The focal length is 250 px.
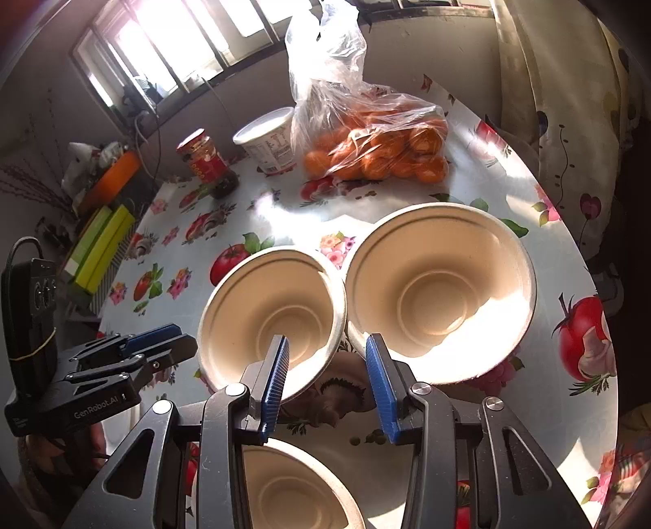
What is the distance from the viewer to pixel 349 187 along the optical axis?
1.020ft

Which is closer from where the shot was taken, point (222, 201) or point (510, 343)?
point (510, 343)

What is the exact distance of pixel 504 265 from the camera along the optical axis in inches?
5.51

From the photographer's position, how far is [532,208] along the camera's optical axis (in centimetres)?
17.6

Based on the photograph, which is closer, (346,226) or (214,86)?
(346,226)

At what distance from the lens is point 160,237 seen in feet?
1.576

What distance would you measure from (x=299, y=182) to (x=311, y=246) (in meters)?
0.146

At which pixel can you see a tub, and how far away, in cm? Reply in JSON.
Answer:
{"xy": [268, 142], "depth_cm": 35.0}

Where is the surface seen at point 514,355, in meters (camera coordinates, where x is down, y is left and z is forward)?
(0.058, -0.139, 0.138)

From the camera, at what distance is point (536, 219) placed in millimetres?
171

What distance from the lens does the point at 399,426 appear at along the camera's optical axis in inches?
2.40

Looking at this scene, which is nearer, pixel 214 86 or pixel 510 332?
pixel 510 332

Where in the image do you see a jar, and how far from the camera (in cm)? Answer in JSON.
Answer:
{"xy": [207, 162], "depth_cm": 38.0}

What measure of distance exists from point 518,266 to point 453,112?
0.309 meters

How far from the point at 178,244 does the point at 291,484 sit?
1.421 ft

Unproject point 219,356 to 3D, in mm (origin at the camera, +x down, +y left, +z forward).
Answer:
(67, 88, 188)

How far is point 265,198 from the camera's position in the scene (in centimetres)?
37.2

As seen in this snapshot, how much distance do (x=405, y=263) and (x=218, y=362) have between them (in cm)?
17.2

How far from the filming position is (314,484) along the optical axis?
129mm
